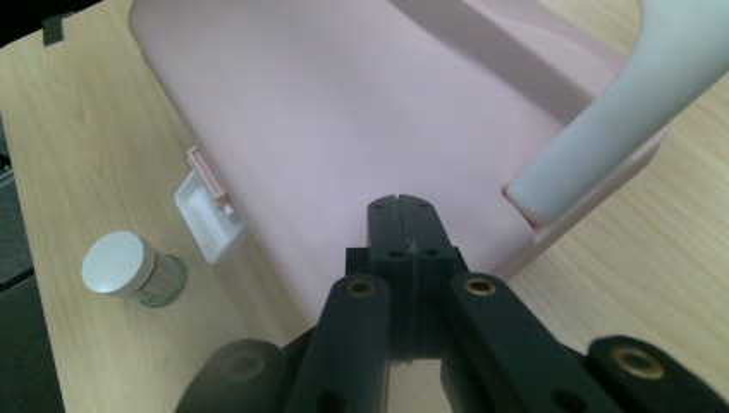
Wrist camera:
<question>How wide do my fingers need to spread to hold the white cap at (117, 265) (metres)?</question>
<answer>0.042 m.</answer>
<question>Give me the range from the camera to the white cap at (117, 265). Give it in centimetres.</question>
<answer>23.1 cm.</answer>
